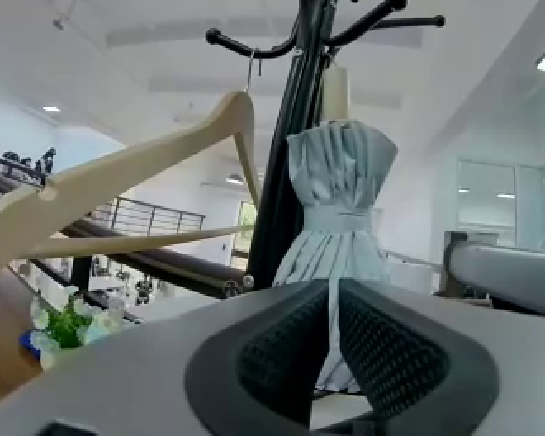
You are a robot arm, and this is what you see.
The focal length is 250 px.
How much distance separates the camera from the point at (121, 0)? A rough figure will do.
2.5 metres
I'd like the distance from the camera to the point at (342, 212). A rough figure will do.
0.2 metres
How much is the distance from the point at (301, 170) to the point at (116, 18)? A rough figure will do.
4.6 metres
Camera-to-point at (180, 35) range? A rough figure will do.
3.0 metres
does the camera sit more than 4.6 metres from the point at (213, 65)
No
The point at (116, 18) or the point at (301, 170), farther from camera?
The point at (116, 18)
